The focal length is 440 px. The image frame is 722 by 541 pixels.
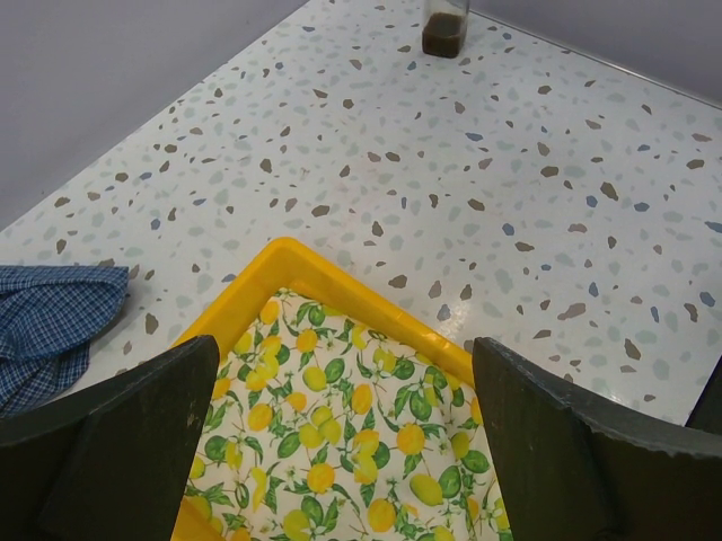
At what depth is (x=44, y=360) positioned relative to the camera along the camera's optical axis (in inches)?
16.17

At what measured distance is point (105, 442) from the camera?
0.275 ft

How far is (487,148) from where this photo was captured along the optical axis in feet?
1.729

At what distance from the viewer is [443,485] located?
0.310 m

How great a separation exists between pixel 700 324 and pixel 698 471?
0.450 metres

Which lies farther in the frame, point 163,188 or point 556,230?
point 163,188

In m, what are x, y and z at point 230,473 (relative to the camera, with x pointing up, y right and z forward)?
(-0.168, -0.116, 0.367)

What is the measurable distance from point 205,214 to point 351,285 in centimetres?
23.3

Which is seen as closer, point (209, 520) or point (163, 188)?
point (209, 520)

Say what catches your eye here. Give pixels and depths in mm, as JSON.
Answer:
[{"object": "lemon-print cloth", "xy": [339, 451], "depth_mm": 344}, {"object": "yellow tray", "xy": [293, 254], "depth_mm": 411}]

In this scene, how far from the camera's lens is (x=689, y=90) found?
54.7 cm

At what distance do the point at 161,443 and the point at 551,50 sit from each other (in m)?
0.676

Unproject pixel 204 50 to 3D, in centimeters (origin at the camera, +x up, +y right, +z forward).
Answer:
(33.1, -24.2, 64.4)

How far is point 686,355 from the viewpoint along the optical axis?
0.395 meters

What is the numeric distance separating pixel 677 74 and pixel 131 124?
740mm

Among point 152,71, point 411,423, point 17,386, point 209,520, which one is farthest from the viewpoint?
point 152,71

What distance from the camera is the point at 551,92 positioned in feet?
1.843

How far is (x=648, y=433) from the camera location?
7.1 centimetres
